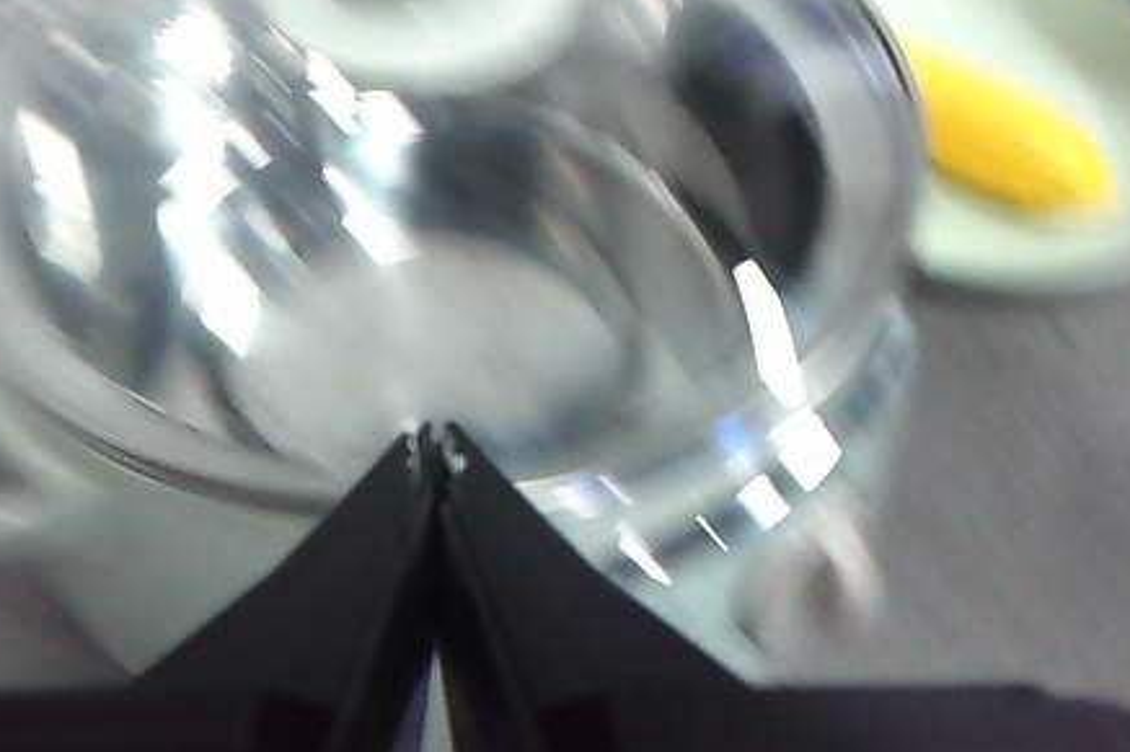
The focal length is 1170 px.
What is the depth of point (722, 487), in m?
0.217
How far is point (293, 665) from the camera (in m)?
0.082
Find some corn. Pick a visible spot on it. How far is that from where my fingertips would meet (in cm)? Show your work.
Where the fingertips would meet: at (432, 463), depth ≈ 13.3 cm
Corn: at (1002, 140), depth ≈ 43.5 cm
Forward = object depth − fingertip depth = 43.5 − 13.3 = 30.2 cm
Right of the fingertips ≈ 21.0 cm
Down from the fingertips ≈ -5.8 cm
Total distance = √(forward² + right² + down²) = √(30.2² + 21.0² + (-5.8)²) = 37.2 cm
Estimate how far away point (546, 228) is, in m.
0.383
